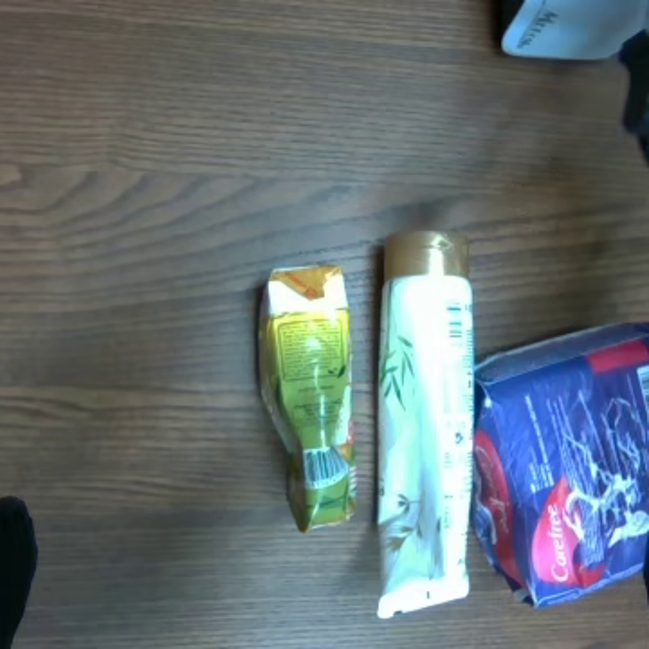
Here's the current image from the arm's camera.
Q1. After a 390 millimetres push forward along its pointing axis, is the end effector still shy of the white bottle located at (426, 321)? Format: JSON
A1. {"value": false}

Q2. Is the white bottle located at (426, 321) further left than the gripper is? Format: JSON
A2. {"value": false}

